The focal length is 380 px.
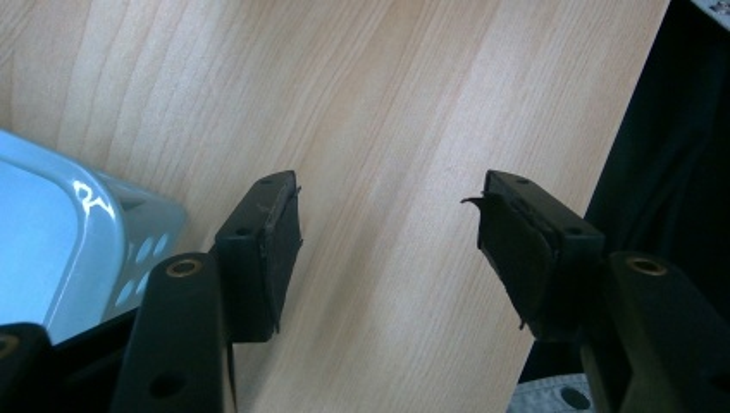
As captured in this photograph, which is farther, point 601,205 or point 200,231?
point 601,205

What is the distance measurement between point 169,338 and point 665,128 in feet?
0.99

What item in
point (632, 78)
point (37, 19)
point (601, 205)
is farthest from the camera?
point (601, 205)

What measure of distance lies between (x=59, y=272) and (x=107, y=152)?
0.05 metres

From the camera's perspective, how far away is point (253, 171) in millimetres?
163

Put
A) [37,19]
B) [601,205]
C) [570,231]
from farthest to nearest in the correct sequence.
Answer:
1. [601,205]
2. [37,19]
3. [570,231]

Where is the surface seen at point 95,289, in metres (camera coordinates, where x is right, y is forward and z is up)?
(-0.057, 0.079, -0.018)

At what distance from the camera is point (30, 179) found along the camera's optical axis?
151mm

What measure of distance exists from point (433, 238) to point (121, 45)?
15.9 centimetres

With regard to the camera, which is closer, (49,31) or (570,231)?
(570,231)

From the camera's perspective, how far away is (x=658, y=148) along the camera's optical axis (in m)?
0.24

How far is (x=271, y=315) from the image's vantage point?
0.08m

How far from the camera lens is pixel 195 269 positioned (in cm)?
7.2

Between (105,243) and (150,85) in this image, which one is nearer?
(105,243)

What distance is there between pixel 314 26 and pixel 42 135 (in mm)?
122

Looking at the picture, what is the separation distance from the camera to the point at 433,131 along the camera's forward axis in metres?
0.17

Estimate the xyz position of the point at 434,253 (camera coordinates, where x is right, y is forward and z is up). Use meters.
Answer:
(0.032, 0.174, -0.022)

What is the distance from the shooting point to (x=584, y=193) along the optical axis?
0.18 metres

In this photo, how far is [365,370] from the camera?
168 millimetres

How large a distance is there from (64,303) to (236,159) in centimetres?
9.4

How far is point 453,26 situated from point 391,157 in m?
0.07

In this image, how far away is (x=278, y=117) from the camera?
16.5 cm

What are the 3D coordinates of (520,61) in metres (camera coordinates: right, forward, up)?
(0.076, 0.181, 0.071)
